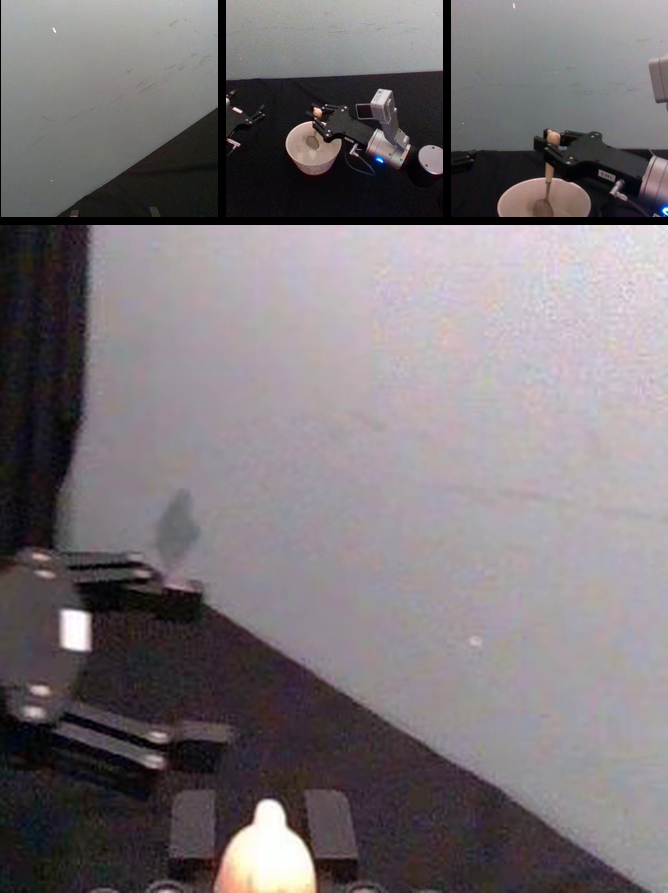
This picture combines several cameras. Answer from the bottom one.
The distance between the lens and pixel (x=622, y=453) is 18.8 in.
Pixel (x=565, y=593) has a depth from the camera of 20.0 in.
Along the camera's viewing axis, the pale wall seen at (x=598, y=247) is 18.8 in out.
In this image, the depth of pixel (x=513, y=258) is roughly 20.3 in.
